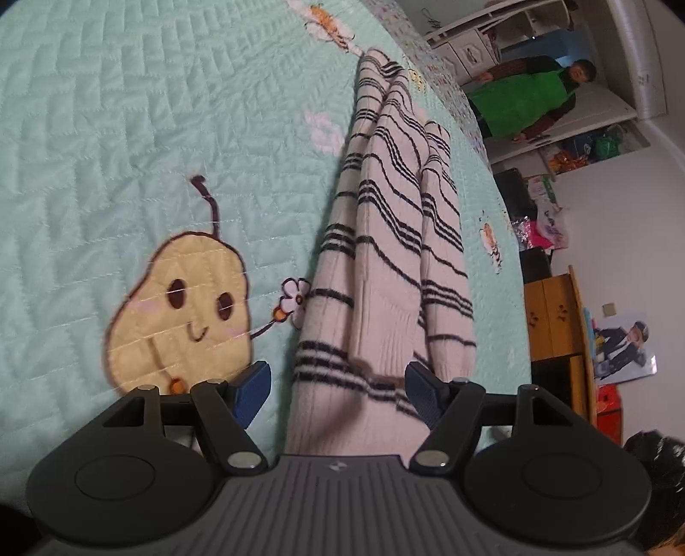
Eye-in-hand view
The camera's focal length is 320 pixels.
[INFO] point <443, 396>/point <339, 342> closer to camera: Point <443, 396>.
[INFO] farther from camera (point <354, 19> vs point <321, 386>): Point <354, 19>.
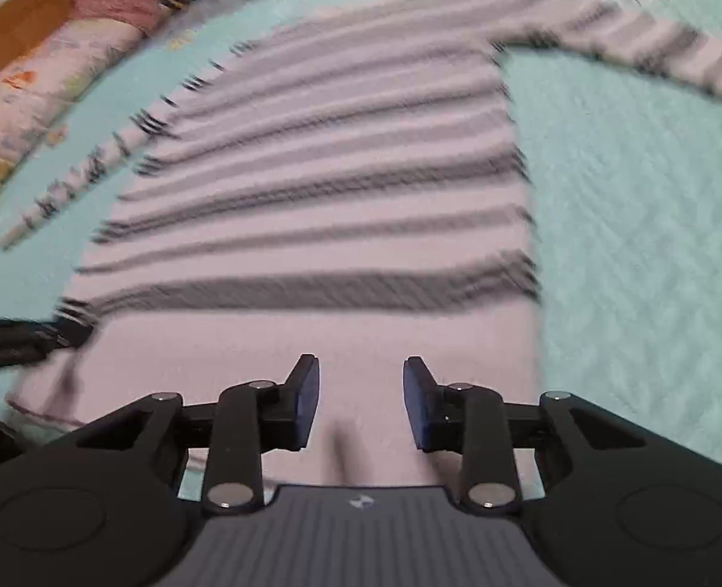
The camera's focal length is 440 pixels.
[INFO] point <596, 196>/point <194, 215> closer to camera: Point <596, 196>.
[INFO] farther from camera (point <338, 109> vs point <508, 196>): Point <338, 109>.
